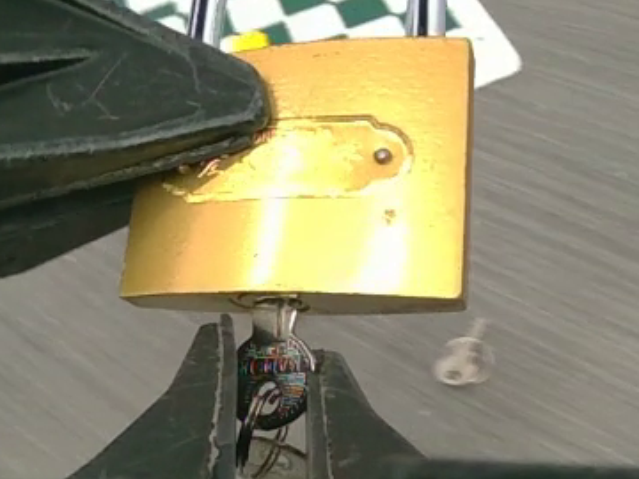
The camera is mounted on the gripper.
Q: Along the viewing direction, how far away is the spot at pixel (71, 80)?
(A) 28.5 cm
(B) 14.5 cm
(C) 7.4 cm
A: (B)
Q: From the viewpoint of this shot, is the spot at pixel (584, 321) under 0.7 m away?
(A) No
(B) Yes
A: (B)
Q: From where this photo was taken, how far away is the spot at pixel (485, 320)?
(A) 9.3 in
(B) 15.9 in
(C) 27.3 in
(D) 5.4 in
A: (B)
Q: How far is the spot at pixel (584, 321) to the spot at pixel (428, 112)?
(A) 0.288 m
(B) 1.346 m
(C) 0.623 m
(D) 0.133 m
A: (A)
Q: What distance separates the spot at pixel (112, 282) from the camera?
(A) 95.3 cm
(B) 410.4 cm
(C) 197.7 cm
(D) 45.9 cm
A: (D)
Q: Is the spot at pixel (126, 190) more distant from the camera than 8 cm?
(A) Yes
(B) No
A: (A)
